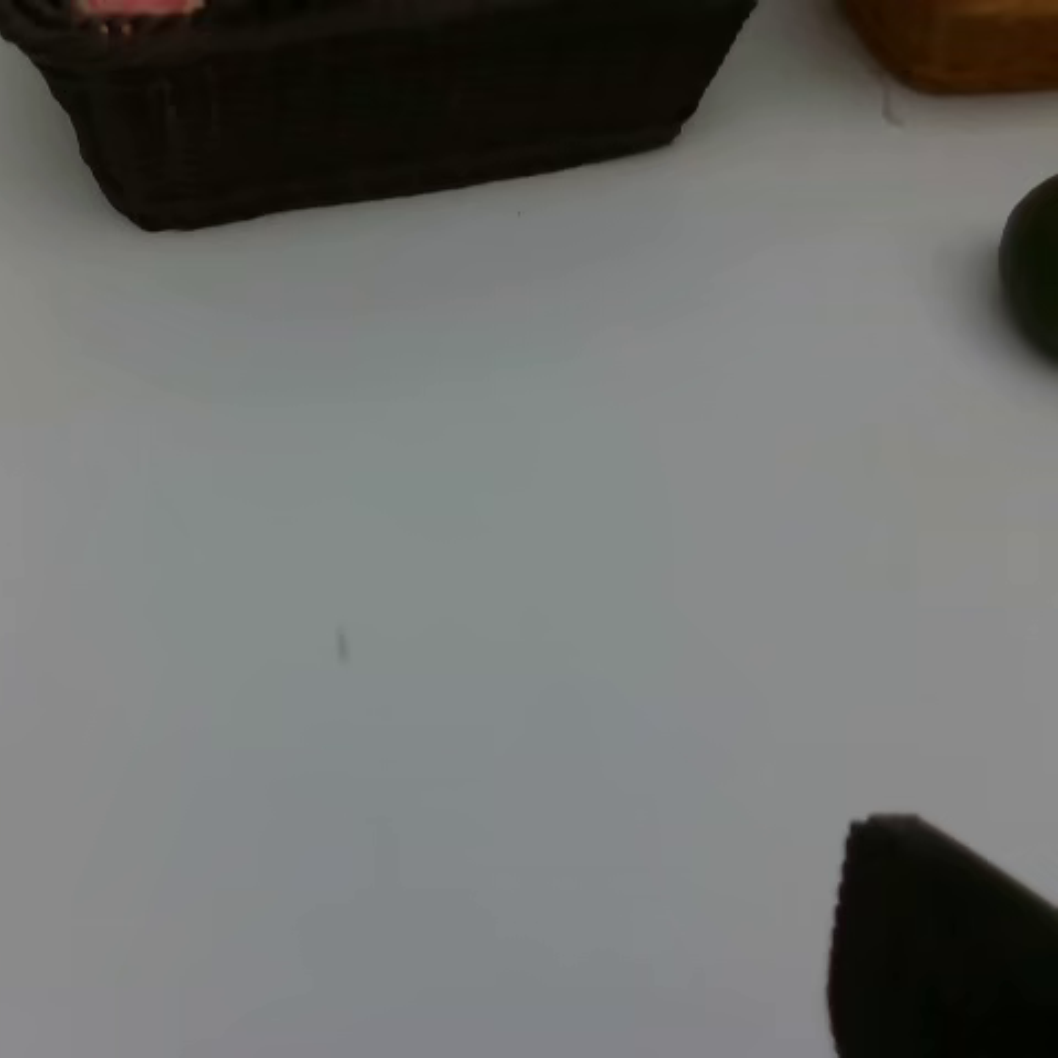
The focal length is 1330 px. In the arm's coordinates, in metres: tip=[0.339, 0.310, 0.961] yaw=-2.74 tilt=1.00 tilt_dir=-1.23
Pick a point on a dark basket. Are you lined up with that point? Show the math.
Dark basket: at (375, 100)
Where the gripper would land if lowered vertically: below the image
Error right in the image ≈ 0.020 m
Error up in the image ≈ 0.349 m
Image right, in the arm's axes = (cos(yaw), sin(yaw)) = (cos(-2.74), sin(-2.74)) = (-0.920, -0.391)
Image up, in the arm's axes = (-sin(yaw), cos(yaw)) = (0.391, -0.920)
Move = error right · image right + error up · image up = 0.020 · (-0.920, -0.391) + 0.349 · (0.391, -0.920) = (0.118, -0.329) m
Goal = tip + move = (0.339, 0.310) + (0.118, -0.329) = (0.457, -0.019) m
Distance to move = √(0.118² + (-0.329)²) = 0.350 m
Lined up (within 0.02 m)? 0.350 ≥ 0.02, so no
